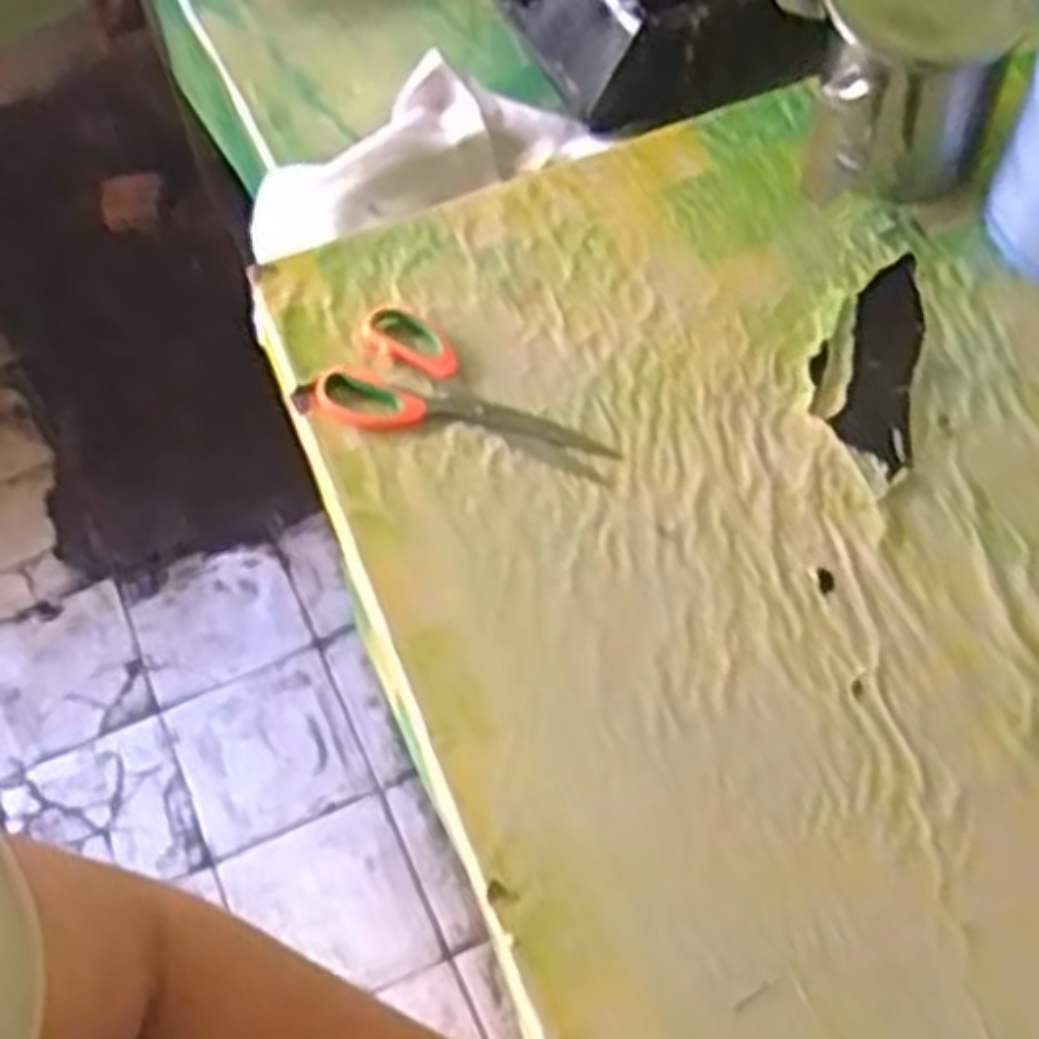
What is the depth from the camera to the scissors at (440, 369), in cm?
87.8
